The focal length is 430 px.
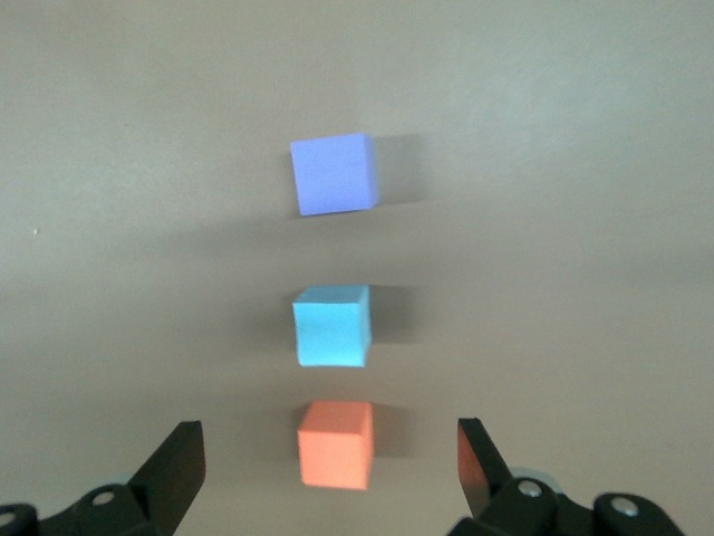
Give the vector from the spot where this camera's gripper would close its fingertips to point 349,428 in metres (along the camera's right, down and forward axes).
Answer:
(0.001, 0.094, 0.254)

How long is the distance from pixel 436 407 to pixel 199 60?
0.410 meters

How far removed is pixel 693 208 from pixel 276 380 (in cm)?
42.6

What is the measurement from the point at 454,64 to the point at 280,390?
365 millimetres

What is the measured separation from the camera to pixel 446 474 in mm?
466

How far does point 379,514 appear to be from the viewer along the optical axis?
0.494 metres

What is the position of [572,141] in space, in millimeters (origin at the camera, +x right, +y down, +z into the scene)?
(181, -109, 365)

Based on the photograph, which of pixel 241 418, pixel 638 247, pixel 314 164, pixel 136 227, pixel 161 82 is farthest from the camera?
pixel 241 418

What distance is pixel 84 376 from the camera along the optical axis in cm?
51.0

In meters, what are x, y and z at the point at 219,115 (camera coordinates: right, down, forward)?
(-0.133, -0.146, 0.406)

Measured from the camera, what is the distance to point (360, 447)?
0.409m

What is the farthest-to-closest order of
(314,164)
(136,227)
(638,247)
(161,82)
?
(136,227) > (161,82) > (638,247) > (314,164)

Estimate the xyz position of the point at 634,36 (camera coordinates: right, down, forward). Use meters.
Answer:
(0.218, -0.185, 0.339)

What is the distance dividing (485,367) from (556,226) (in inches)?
5.99

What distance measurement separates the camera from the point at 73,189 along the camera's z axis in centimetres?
45.0

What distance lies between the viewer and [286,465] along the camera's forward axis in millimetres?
497

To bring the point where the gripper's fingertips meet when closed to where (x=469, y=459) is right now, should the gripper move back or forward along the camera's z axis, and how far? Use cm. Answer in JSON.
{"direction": "back", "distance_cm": 2.9}

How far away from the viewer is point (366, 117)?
1.268ft

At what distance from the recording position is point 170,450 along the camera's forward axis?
5.00 inches

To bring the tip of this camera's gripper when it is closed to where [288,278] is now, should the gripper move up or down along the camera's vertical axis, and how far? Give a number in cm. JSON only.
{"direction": "up", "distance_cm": 5.1}

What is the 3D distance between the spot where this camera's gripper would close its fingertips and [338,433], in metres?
0.266

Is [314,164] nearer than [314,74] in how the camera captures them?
Yes

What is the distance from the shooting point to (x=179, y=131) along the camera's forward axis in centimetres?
41.6

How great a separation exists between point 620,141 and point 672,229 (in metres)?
0.090

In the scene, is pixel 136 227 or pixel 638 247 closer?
pixel 638 247

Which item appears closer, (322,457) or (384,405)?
(322,457)

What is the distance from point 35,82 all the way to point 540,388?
58.7 cm
